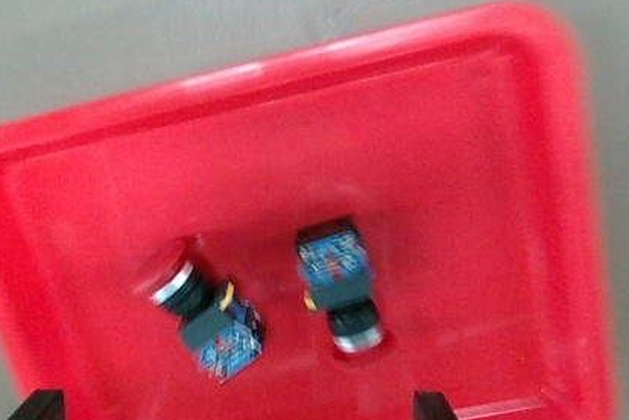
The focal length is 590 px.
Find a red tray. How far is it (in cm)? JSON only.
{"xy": [470, 159], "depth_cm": 32.6}
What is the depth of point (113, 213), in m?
0.349
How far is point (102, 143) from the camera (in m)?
0.337
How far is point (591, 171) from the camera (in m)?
0.326
